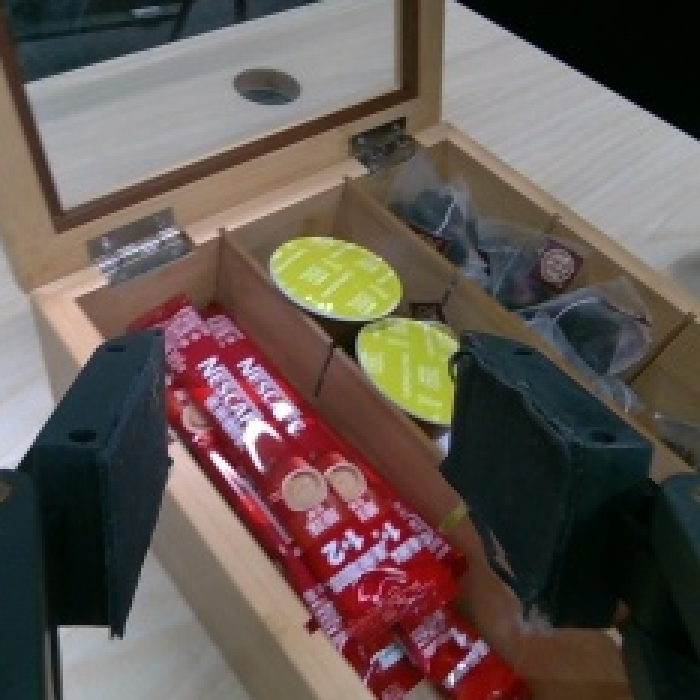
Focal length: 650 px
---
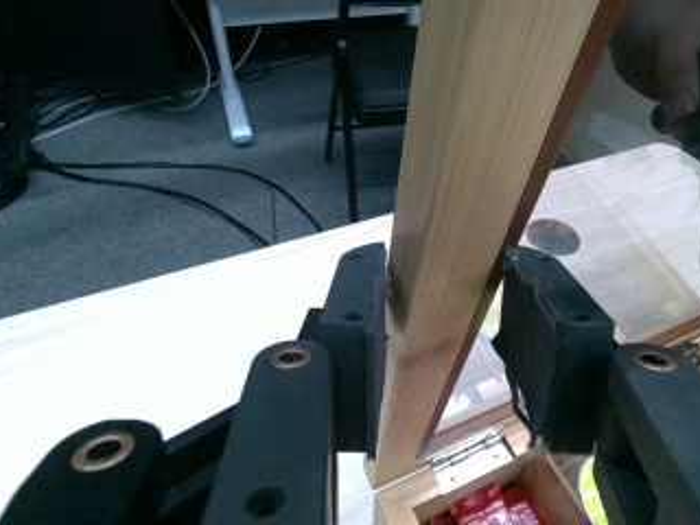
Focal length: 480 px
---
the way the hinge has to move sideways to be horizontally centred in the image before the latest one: right.
